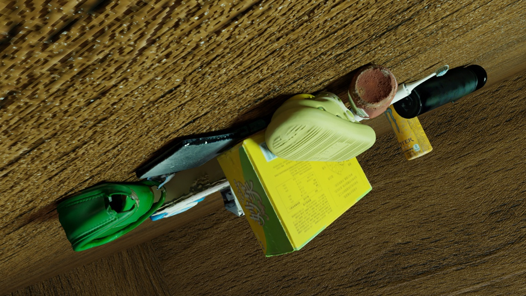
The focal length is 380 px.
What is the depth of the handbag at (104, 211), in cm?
53.1
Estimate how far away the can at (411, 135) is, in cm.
83.6
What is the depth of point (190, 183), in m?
0.60
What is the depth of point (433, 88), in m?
0.79
